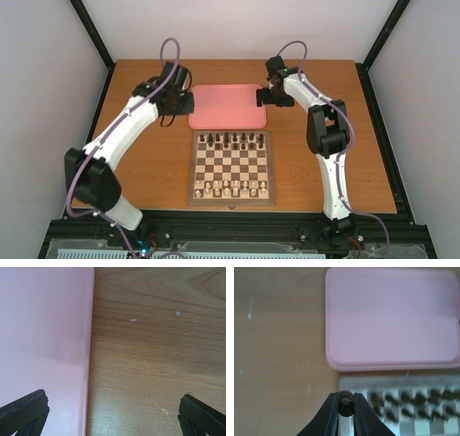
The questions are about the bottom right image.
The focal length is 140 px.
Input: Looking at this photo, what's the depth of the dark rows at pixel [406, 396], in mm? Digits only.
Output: 262
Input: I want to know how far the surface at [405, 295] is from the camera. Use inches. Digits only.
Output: 12.3
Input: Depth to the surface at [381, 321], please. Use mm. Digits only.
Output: 298
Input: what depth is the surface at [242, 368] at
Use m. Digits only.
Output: 0.256
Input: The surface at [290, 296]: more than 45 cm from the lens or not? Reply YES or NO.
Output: NO.
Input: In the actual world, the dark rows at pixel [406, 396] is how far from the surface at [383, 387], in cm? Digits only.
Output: 4.7
